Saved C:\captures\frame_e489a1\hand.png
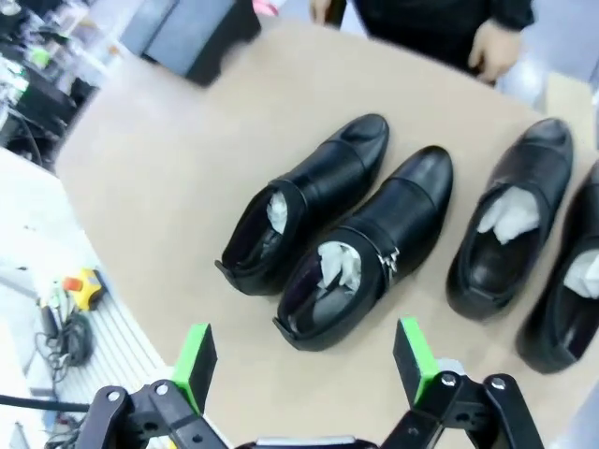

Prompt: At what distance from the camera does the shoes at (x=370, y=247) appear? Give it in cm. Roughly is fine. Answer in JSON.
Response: {"result_cm": 30}

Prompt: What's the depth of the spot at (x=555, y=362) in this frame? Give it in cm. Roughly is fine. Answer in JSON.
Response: {"result_cm": 21}

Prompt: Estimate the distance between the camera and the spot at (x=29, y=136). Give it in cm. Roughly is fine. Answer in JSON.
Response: {"result_cm": 235}

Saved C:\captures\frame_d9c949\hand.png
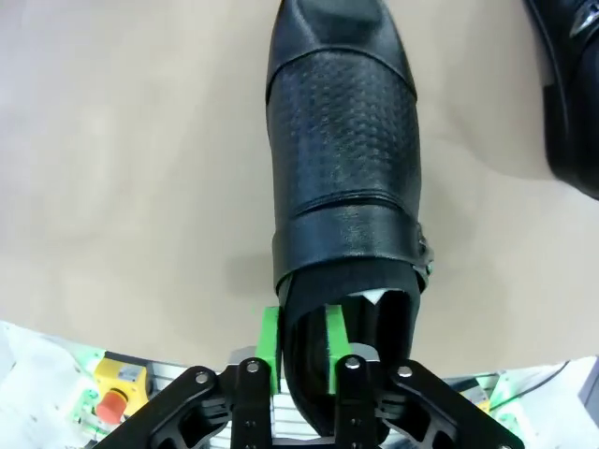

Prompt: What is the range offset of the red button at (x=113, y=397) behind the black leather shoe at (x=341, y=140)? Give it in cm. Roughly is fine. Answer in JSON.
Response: {"result_cm": 22}

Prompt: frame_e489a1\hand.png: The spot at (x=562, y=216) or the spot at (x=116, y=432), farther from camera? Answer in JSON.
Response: {"result": "spot at (x=562, y=216)"}

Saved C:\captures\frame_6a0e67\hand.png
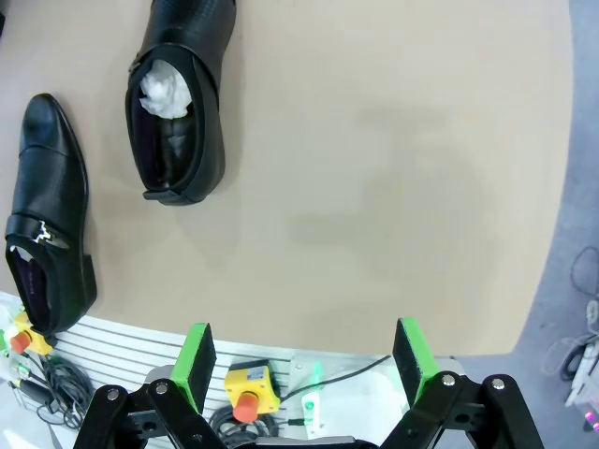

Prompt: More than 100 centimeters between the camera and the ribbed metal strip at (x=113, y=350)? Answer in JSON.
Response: {"result": false}

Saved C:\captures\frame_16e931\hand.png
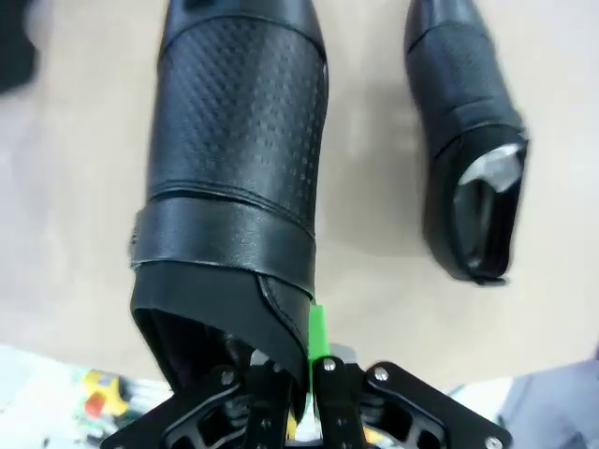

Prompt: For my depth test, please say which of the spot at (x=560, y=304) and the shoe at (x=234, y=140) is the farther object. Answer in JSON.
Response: {"result": "spot at (x=560, y=304)"}

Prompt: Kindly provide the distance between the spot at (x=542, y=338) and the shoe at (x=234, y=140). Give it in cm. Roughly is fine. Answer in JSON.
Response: {"result_cm": 44}

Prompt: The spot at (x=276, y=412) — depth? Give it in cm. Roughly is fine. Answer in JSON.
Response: {"result_cm": 8}

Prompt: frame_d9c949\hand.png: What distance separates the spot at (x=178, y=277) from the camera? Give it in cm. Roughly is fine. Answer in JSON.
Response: {"result_cm": 24}

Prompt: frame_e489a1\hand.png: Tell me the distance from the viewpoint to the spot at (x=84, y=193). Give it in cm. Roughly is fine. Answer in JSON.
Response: {"result_cm": 67}

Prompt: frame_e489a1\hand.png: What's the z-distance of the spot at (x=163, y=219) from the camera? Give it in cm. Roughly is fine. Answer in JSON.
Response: {"result_cm": 54}

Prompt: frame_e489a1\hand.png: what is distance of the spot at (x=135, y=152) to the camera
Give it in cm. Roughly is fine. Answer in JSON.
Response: {"result_cm": 63}

